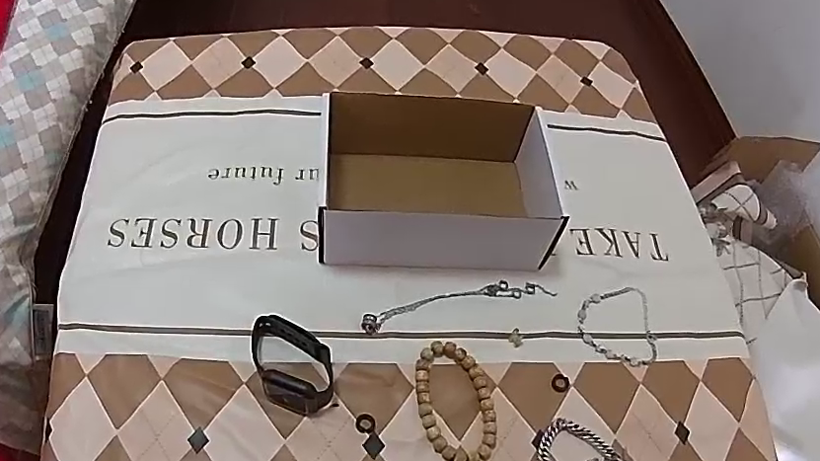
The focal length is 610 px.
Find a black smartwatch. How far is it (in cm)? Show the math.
Pixel: (290, 391)
Edge pixels: (289, 321), (295, 412)
Apparent size = sqrt((295 - 289)^2 + (412 - 321)^2) = 91 px
True size: about 6.4 cm
Depth = focal length * true size / apparent size = 610 * 6.4 / 91 = 42.9 cm
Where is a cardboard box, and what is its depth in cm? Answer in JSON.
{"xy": [432, 182], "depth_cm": 51.5}
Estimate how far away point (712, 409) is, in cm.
41.6
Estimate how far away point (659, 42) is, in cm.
135.6
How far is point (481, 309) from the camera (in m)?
0.457
